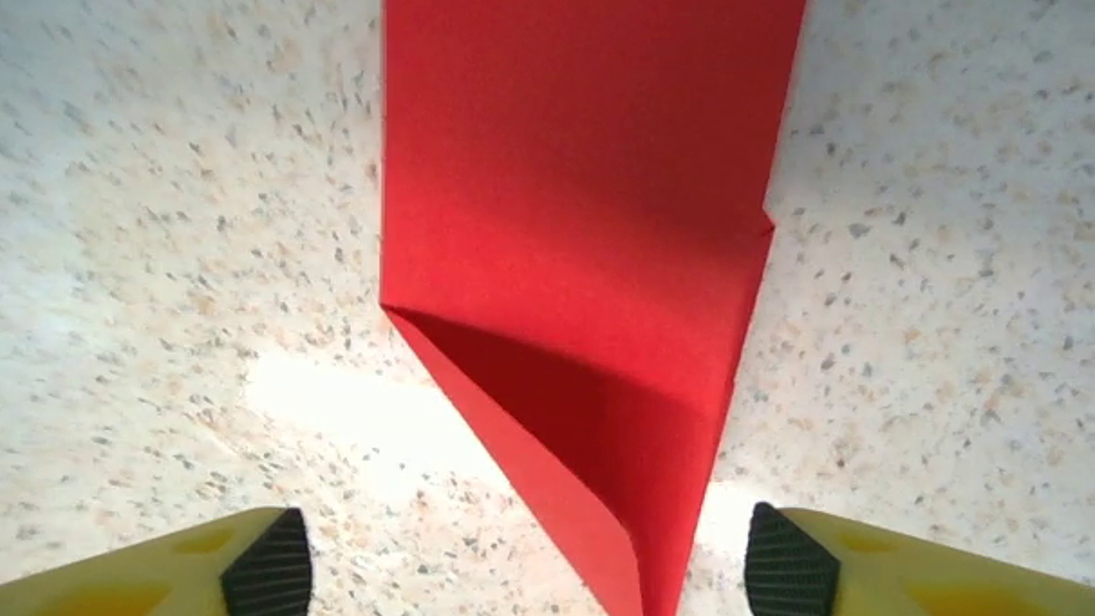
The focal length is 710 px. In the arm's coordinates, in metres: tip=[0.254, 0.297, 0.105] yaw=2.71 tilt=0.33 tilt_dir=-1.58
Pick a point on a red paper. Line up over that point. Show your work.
Red paper: at (586, 84)
Where the gripper would land: (579, 353)
Error right in the image ≈ 0.002 m
Error up in the image ≈ 0.070 m
Image right, in the arm's axes = (cos(yaw), sin(yaw)) = (cos(2.71), sin(2.71)) = (-0.908, 0.418)
Image up, in the arm's axes = (-sin(yaw), cos(yaw)) = (-0.418, -0.908)
Move = error right · image right + error up · image up = 0.002 · (-0.908, 0.418) + 0.070 · (-0.418, -0.908) = (-0.031, -0.063) m
New position = tip + move = (0.254, 0.297) + (-0.031, -0.063) = (0.223, 0.234) m
Distance to move = √((-0.031)² + (-0.063)²) = 0.070 m
Lined up before moving (within 0.02 m)? 0.070 ≥ 0.02, so no
